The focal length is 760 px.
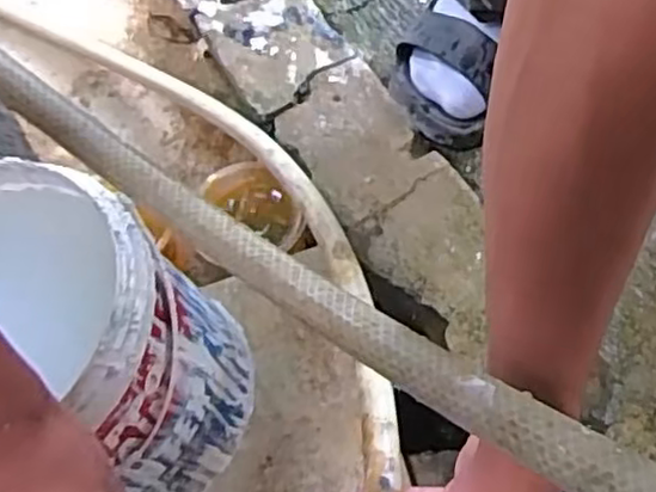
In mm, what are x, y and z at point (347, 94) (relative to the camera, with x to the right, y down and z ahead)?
(20, -126, 643)

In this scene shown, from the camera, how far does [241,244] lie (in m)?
0.33

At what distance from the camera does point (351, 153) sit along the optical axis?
607mm

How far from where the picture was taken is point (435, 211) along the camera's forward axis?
54.1cm

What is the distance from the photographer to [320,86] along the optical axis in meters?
0.66

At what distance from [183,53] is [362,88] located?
0.807ft

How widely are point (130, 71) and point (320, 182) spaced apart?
11.84 inches

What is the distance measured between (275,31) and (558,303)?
1.722 feet

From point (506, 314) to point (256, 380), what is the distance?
32.2 cm

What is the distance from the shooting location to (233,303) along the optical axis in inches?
23.55

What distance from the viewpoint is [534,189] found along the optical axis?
0.24m

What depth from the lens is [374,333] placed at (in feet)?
0.90

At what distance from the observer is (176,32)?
82.3 centimetres

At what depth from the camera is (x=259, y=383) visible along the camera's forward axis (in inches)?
22.21

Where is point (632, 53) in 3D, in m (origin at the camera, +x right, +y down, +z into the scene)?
(0.084, -0.053, 0.197)

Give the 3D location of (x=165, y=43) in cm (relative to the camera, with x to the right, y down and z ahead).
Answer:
(-15.5, -20.5, 81.5)
